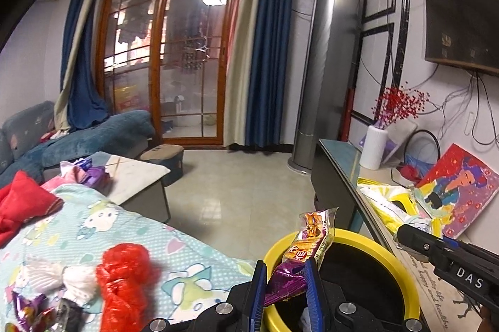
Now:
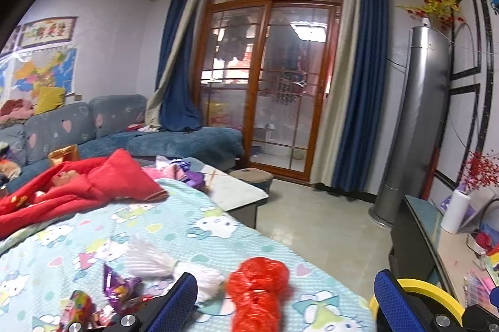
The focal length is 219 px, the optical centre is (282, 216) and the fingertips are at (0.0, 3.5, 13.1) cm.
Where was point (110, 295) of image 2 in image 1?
[21, 318]
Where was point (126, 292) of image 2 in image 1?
[32, 311]
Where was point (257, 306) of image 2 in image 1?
[117, 297]
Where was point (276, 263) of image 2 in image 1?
[131, 247]
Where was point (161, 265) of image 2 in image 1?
[54, 276]
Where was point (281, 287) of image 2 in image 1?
[141, 272]
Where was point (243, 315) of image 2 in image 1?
[105, 309]
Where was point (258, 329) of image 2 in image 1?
[116, 322]
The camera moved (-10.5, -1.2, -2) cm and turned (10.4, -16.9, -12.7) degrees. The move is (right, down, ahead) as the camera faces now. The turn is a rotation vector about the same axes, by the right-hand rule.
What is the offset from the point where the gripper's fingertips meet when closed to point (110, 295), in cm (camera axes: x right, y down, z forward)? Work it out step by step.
In image 1: (21, 318)
Lens distortion: too large to triangulate
Estimated depth: about 16.7 cm
Right of the camera: about -18.3 cm
Down from the camera: about 8.4 cm
Offset = (right, down, depth) - fingertips = (-18.3, 8.4, 16.7) - (0.0, 3.5, 13.1) = (-18.3, 4.9, 3.6) cm
Between the fingers? no
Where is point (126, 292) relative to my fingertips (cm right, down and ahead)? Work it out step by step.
In image 1: (32, 311)
Lens distortion: too large to triangulate
Estimated depth: about 18.7 cm
Right of the camera: about -17.5 cm
Down from the camera: about 8.5 cm
Offset = (right, down, depth) - fingertips = (-17.5, 8.5, 18.7) - (0.0, 3.5, 13.1) = (-17.5, 5.0, 5.6) cm
Between the fingers? no
